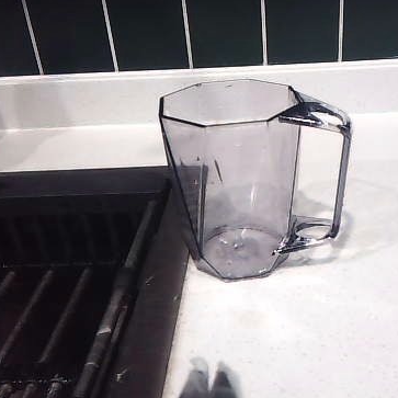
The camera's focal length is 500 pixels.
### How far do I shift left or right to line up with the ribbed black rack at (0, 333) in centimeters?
left: 17.8 centimetres

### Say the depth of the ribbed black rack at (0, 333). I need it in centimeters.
35.8 centimetres

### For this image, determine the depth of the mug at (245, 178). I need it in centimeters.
26.4 centimetres

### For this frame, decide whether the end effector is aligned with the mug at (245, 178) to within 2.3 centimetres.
no

